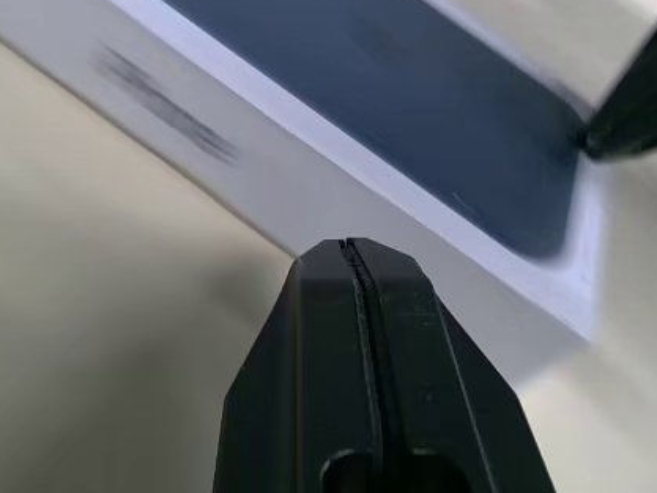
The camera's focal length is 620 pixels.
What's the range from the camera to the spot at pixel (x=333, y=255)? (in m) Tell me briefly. Measured from the camera, the spot at pixel (x=333, y=255) is 0.086 metres away.
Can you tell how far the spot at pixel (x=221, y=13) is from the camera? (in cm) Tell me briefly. The camera is separated from the spot at pixel (x=221, y=13) by 11.8 centimetres.
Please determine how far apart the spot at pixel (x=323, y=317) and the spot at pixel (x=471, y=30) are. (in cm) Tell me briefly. Going straight from the spot at pixel (x=323, y=317) to the spot at pixel (x=471, y=30) covers 13.3 centimetres.
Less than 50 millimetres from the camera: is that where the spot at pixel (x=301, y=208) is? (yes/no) no
